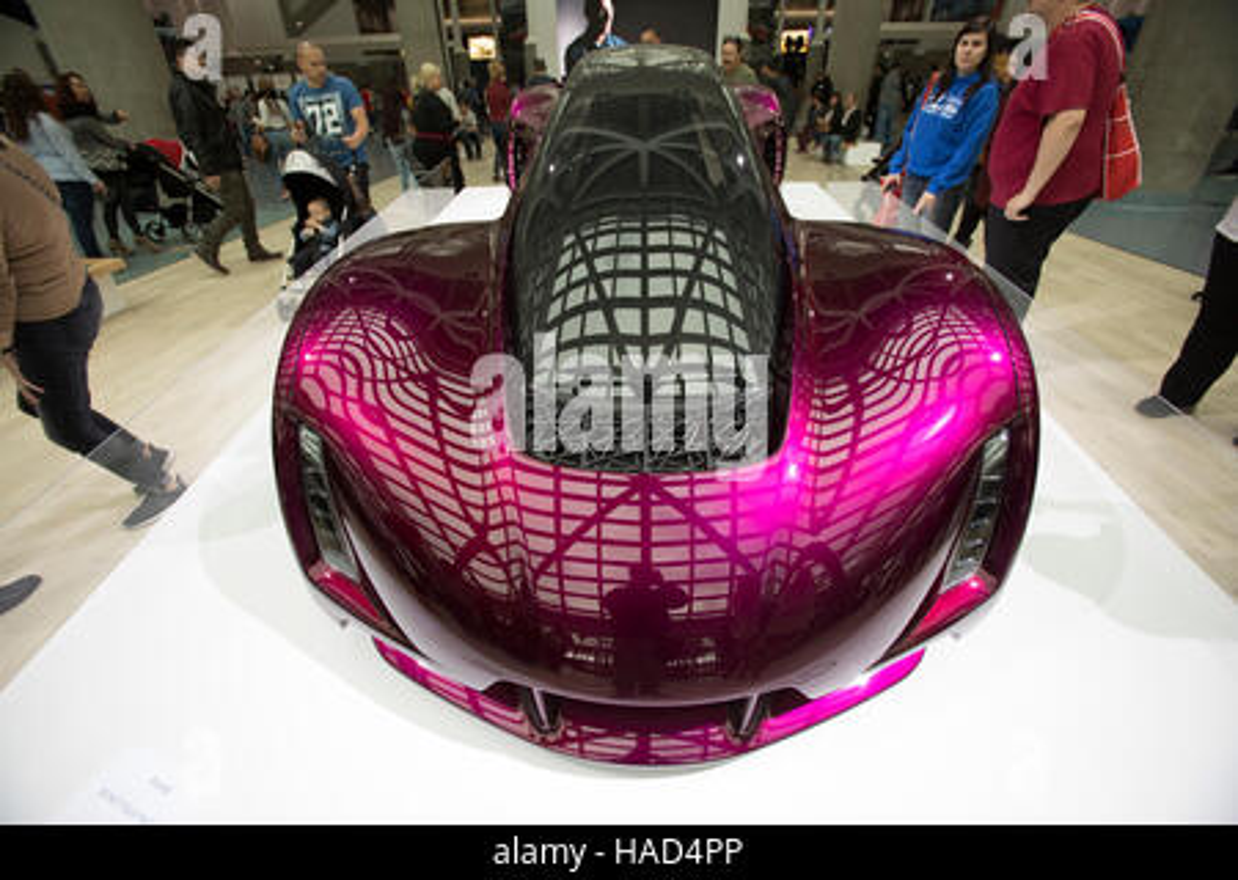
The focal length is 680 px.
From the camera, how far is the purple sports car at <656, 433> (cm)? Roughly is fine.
152 cm
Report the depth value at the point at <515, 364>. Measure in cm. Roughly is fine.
167 cm
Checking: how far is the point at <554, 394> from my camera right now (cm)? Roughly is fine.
161 cm
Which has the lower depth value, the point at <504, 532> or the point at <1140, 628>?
The point at <504, 532>
